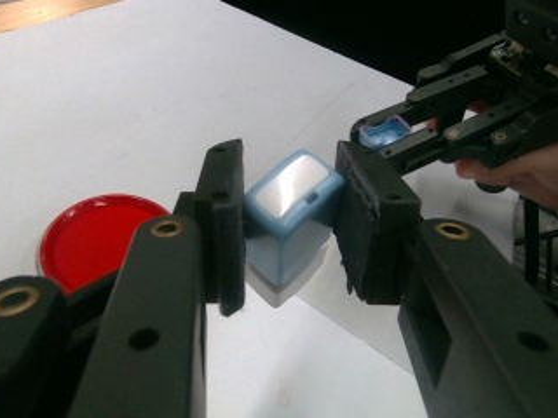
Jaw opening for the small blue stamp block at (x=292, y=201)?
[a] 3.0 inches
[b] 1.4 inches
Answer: b
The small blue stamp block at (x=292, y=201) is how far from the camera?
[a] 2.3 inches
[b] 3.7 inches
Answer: b
